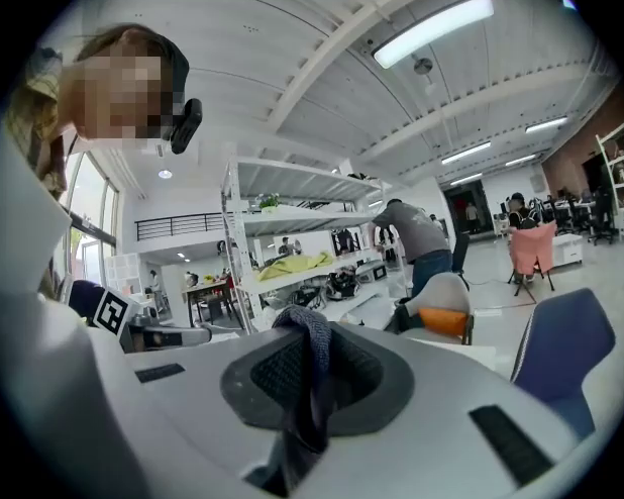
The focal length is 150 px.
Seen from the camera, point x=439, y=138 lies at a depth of 214 cm.
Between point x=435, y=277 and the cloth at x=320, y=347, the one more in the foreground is the cloth at x=320, y=347.
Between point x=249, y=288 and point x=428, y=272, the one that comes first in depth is point x=249, y=288.
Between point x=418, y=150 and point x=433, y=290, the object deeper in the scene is point x=418, y=150.
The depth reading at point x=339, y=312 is 115 cm.
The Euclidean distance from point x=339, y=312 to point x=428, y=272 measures 77 cm.
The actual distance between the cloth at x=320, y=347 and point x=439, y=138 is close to 410 cm.
